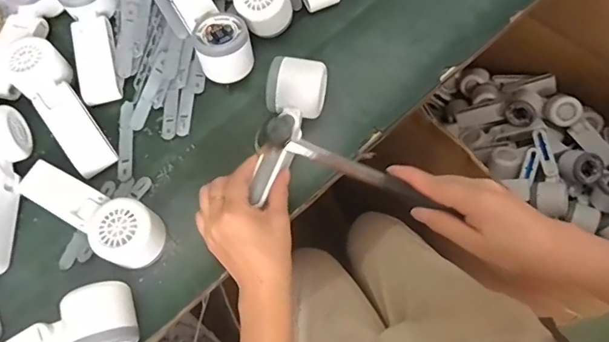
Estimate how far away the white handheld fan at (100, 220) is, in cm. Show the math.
Edges: (17, 185), (163, 249)
Real span ≈ 15.4 cm
Span in the image = √((163 - 17)² + (249 - 185)²) = 159 px
Focal length ≈ 480 px
Distance = focal length × real span / span in the image = 480 × 15.4 / 159 = 46.5 cm
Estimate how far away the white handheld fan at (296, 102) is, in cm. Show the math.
Edges: (284, 56), (260, 208)
Real span ≈ 15.4 cm
Span in the image = √((284 - 260)² + (208 - 56)²) = 154 px
Distance = focal length × real span / span in the image = 480 × 15.4 / 154 = 48.0 cm
